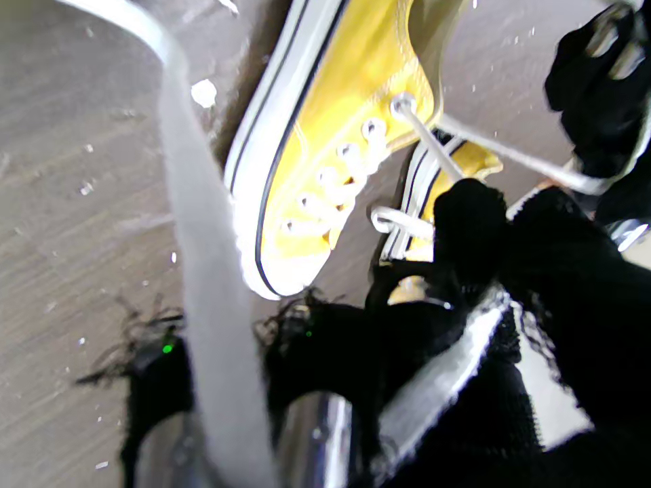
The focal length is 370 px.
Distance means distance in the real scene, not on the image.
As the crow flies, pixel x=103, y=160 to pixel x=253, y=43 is 9 cm.
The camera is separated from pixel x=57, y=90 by 15 cm.
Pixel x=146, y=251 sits 22 cm from the camera.
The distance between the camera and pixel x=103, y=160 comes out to 17 cm.
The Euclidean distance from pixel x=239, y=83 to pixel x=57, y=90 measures 8 cm.
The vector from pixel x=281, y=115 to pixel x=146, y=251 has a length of 11 cm.
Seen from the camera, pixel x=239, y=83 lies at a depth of 19 cm.
